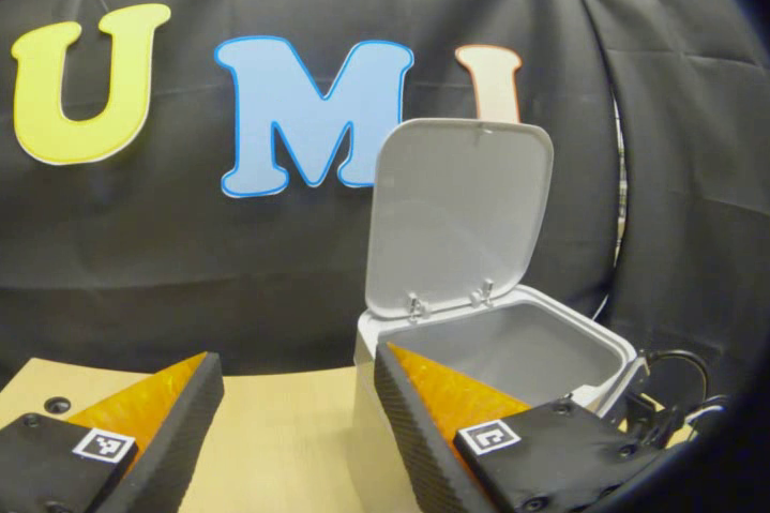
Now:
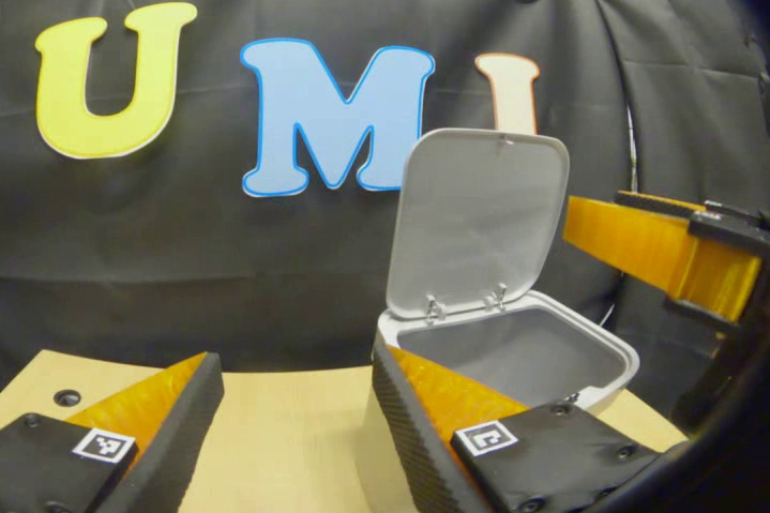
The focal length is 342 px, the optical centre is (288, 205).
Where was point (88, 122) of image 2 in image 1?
[64, 128]
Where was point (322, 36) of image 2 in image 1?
[298, 33]
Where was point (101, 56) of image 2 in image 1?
[76, 60]
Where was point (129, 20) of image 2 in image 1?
[103, 24]
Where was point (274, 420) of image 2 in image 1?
[265, 423]
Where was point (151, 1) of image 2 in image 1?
[125, 4]
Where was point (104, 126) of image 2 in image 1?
[80, 131]
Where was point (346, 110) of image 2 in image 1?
[324, 107]
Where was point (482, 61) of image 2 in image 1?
[462, 53]
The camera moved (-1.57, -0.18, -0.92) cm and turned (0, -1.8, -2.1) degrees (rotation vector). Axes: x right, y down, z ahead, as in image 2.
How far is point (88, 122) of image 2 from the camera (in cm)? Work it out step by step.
Same point in image 1: (64, 128)
Lens distortion: too large to triangulate
Estimated depth ~ 55.9 cm
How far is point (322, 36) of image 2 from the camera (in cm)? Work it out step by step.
Same point in image 1: (298, 33)
Lens distortion: too large to triangulate
Estimated depth ~ 59.4 cm
